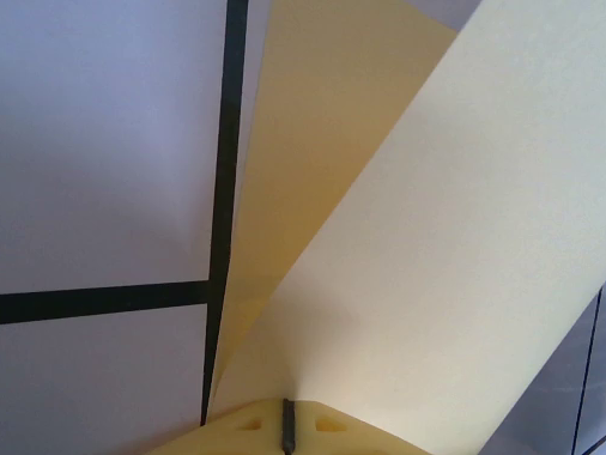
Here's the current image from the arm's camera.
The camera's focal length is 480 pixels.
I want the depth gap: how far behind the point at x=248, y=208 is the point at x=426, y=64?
1.1 inches.
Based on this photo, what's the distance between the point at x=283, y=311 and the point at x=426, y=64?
2.6 inches.
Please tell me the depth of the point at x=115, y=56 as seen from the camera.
2.6 inches.
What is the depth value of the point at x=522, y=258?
4.6 inches.
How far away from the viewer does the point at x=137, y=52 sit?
2.6 inches.
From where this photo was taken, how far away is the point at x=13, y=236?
2.3 inches.
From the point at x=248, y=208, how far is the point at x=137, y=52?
1.2 inches.
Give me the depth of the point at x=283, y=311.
3.5 inches.
